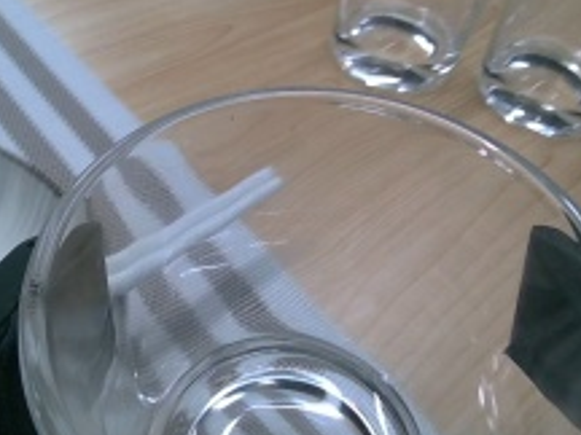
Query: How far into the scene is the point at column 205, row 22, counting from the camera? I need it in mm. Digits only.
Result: 305
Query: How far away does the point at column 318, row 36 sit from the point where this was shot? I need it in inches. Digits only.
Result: 12.2
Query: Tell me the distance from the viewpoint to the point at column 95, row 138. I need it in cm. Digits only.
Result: 23.9
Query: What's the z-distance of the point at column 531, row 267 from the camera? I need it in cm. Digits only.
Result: 9.6
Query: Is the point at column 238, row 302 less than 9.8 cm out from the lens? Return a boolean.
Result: false
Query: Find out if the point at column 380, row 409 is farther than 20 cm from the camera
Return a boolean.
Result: false
